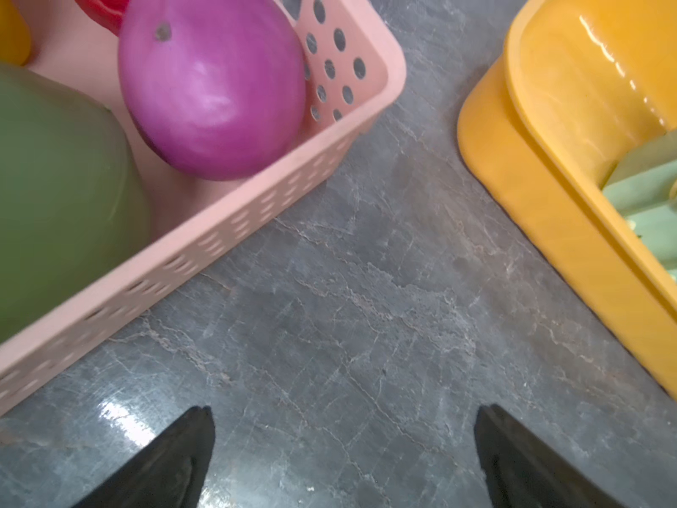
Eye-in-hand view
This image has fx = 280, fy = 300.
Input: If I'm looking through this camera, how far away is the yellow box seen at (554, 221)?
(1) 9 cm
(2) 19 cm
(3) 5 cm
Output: 2
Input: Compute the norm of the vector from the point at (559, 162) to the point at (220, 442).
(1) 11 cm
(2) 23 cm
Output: 2
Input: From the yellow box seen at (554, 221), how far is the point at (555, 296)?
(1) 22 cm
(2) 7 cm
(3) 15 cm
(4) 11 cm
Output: 2
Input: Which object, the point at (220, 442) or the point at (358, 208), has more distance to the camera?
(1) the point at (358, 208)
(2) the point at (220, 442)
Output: 1
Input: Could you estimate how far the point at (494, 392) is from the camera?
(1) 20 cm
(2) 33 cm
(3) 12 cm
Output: 1
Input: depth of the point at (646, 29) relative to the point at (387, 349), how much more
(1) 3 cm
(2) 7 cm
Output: 2
